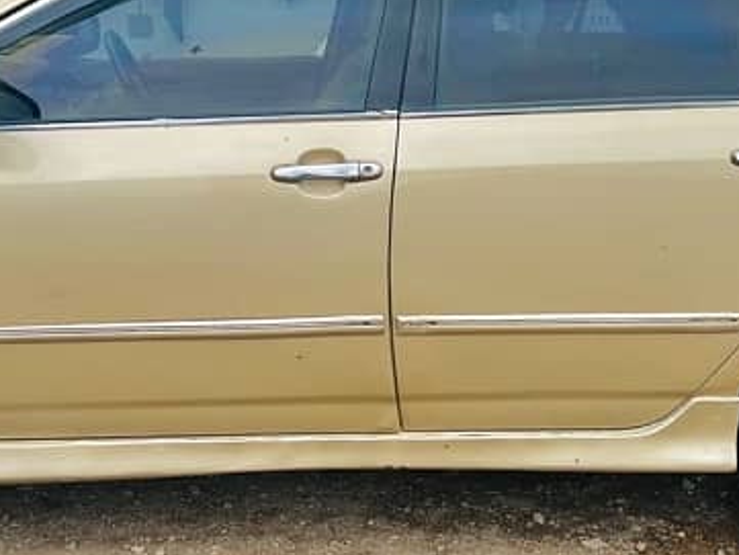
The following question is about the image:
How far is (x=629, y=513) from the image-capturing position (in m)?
3.69

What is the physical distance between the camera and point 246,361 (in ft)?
10.2

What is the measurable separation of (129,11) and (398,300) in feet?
3.10

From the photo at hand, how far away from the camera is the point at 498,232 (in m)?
3.06

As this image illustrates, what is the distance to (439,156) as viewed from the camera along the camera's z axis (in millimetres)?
3029

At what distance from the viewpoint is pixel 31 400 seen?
3.14 meters

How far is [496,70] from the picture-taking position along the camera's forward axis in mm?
3125

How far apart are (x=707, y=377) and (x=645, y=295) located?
287mm

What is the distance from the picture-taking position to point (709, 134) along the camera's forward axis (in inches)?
122

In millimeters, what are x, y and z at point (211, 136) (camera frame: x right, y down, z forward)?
(-369, -332, 3021)

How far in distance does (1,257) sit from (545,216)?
127cm

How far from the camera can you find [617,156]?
3.06 meters

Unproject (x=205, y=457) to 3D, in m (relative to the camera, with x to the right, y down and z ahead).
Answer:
(-0.40, 0.44, 3.23)

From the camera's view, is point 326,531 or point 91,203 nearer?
point 91,203

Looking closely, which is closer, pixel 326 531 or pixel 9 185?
pixel 9 185

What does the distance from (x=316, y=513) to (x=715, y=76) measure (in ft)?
5.20

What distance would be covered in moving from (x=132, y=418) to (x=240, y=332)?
1.19 feet

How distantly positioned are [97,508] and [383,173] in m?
1.32

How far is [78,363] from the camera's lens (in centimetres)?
310

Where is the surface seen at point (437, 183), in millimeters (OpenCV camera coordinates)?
(158, -221, 3023)
